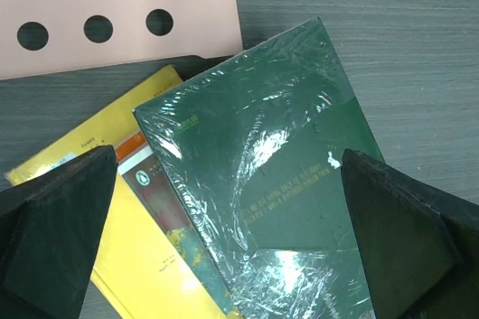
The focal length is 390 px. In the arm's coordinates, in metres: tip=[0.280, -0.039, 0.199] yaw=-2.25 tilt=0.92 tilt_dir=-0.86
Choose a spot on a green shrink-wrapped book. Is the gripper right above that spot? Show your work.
Green shrink-wrapped book: pixel (251, 130)
Where the gripper would land: (189, 137)
Gap right in the picture ≈ 0.043 m
Gap up in the picture ≈ 0.004 m
Picture right, in the arm's axes = (cos(yaw), sin(yaw)) = (cos(-2.25), sin(-2.25)) = (-0.628, -0.778)
Picture up, in the arm's axes = (-sin(yaw), cos(yaw)) = (0.778, -0.628)
Move = gap right * picture right + gap up * picture up = 0.043 * (-0.628, -0.778) + 0.004 * (0.778, -0.628) = (-0.024, -0.036) m
Goal = tip + move = (0.280, -0.039) + (-0.024, -0.036) = (0.256, -0.075) m
Length of the move = sqrt((-0.024)^2 + (-0.036)^2) = 0.043 m
Lined up (within 0.02 m)? 0.043 >= 0.02, so no
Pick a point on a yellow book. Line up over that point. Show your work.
Yellow book: pixel (142, 276)
Where the gripper would land: (189, 137)
Gap right in the picture ≈ -0.028 m
Gap up in the picture ≈ -0.114 m
Picture right, in the arm's axes = (cos(yaw), sin(yaw)) = (cos(-2.25), sin(-2.25)) = (-0.628, -0.778)
Picture up, in the arm's axes = (-sin(yaw), cos(yaw)) = (0.778, -0.628)
Move = gap right * picture right + gap up * picture up = -0.028 * (-0.628, -0.778) + (-0.114) * (0.778, -0.628) = (-0.071, 0.093) m
Goal = tip + move = (0.280, -0.039) + (-0.071, 0.093) = (0.209, 0.054) m
Length of the move = sqrt((-0.071)^2 + 0.093^2) = 0.117 m
Lined up before the move (within 0.02 m)? 0.117 >= 0.02, so no
